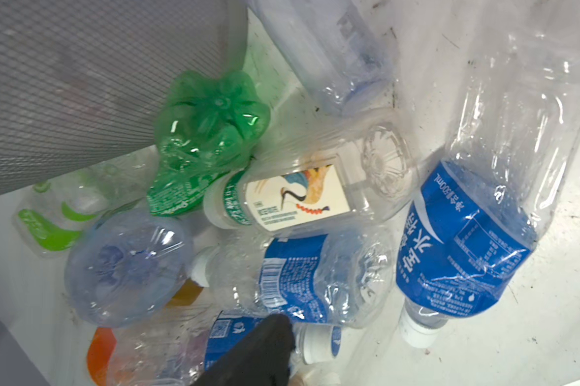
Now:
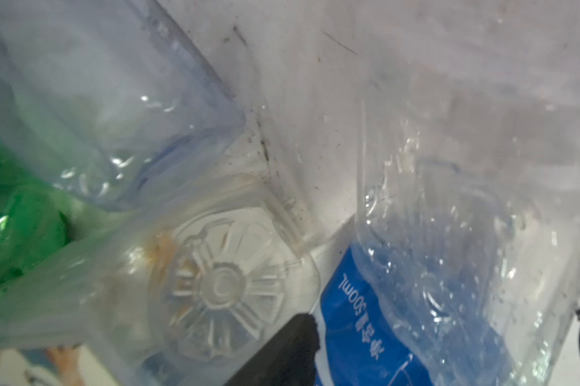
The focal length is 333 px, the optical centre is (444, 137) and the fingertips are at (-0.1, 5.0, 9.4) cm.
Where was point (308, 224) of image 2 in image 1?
[411, 150]
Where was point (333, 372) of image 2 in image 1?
[431, 222]
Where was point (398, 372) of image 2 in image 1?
[470, 219]
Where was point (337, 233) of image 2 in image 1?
[428, 158]
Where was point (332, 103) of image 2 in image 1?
[439, 75]
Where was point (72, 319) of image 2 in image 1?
[333, 151]
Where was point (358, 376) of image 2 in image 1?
[447, 222]
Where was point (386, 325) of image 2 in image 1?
[464, 194]
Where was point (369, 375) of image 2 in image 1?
[453, 221]
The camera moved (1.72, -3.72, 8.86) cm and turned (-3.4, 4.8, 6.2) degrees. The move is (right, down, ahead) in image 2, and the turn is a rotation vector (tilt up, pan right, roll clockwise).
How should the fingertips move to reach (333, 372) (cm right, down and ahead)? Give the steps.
Same point in image 1: (431, 222)
Lens distortion: small
Without the rotation = (431, 222) rotated by (3.4, -4.8, -6.2) degrees = (411, 204)
Shift in y = 204 - 372 = -168 px
Pixels from centre = 204 - 137 = 67 px
Depth = (focal length × move down - pixels from centre × move ahead) / shift = (333 × (-3.72) - 67 × 8.86) / (-168) = (-1238.76 - 593.62) / (-168) = -1832.38 / (-168) = 10.9 cm
Right of the camera ≈ -3.6 cm
Down from the camera ≈ 7.3 cm
From the fingertips = (right, down, depth) - fingertips = (-3.6, 7.3, 10.9) - (-0.1, 5.0, 9.4) = (-3.5, 2.3, 1.5) cm
Between the fingers? no
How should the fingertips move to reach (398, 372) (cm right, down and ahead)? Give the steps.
Same point in image 1: (470, 219)
Lens distortion: small
Without the rotation = (470, 219) rotated by (3.4, -4.8, -6.2) degrees = (449, 196)
Shift in y = 196 - 372 = -176 px
Pixels from centre = 196 - 137 = 59 px
Depth = (focal length × move down - pixels from centre × move ahead) / shift = (333 × (-3.72) - 59 × 8.86) / (-176) = (-1238.76 - 522.74) / (-176) = -1761.5 / (-176) = 10.0 cm
Right of the camera ≈ -1.4 cm
Down from the camera ≈ 6.7 cm
From the fingertips = (right, down, depth) - fingertips = (-1.4, 6.7, 10.0) - (-0.1, 5.0, 9.4) = (-1.3, 1.7, 0.6) cm
Between the fingers? maybe
